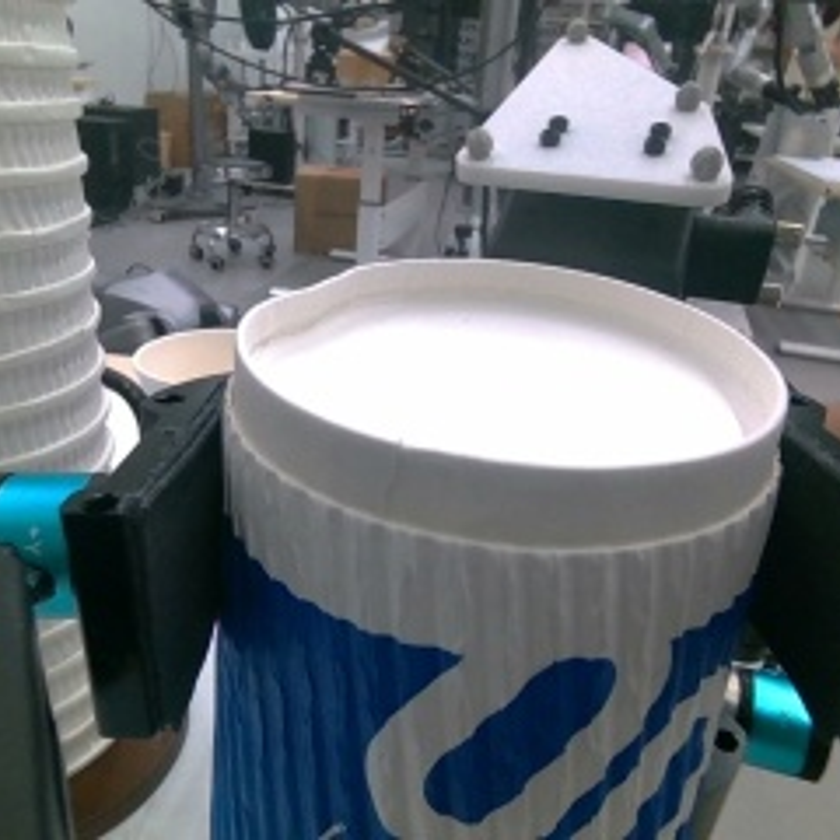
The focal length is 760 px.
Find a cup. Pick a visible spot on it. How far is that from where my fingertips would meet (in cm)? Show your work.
Where the fingertips would meet: pixel (472, 461), depth ≈ 11.2 cm
Cup: pixel (502, 526), depth ≈ 6.2 cm
Forward = object depth − fingertip depth = 6.2 − 11.2 = -5.0 cm
Right of the fingertips ≈ -0.2 cm
Down from the fingertips ≈ 0.2 cm
Distance = √(forward² + right² + down²) = √((-5.0)² + (-0.2)² + 0.2²) = 5.0 cm
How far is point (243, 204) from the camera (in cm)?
371.9
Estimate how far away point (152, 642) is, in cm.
7.3
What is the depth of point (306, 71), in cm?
153.3
